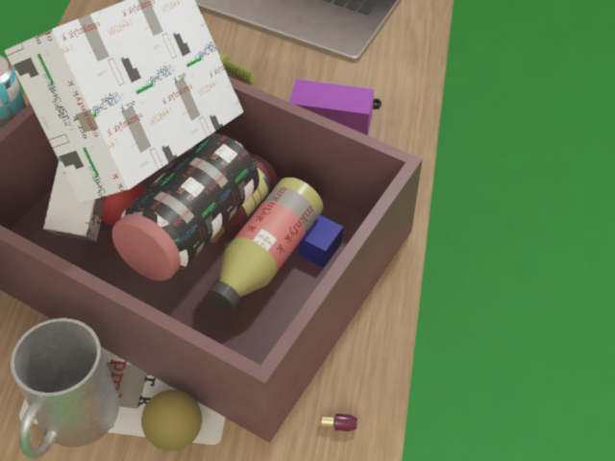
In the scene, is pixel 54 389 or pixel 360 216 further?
pixel 360 216

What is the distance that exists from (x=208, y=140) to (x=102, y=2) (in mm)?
448

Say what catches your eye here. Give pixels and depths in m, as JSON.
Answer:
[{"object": "block", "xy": [335, 103], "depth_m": 1.097}, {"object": "bottle", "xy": [265, 241], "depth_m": 0.924}, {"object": "ball", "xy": [171, 420], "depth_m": 0.835}]

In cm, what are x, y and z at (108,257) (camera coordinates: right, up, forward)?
(-21.9, -3.0, 101.0)

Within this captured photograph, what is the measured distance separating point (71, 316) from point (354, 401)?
29.6cm

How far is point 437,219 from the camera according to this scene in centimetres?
207.7

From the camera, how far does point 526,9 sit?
252.7 centimetres

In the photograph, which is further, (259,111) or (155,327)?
(259,111)

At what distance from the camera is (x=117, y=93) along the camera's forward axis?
2.761 feet

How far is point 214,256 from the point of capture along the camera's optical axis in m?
1.011

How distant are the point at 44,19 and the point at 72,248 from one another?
166.0cm

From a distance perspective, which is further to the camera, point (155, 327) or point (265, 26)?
point (265, 26)

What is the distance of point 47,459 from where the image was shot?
87.0 centimetres

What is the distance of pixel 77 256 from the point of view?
1.011 m

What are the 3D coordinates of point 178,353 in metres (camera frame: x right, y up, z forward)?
(-0.119, -0.113, 0.844)

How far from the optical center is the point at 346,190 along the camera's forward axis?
1028 millimetres

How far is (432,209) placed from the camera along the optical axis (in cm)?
209.4

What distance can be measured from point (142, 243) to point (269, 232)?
132 mm
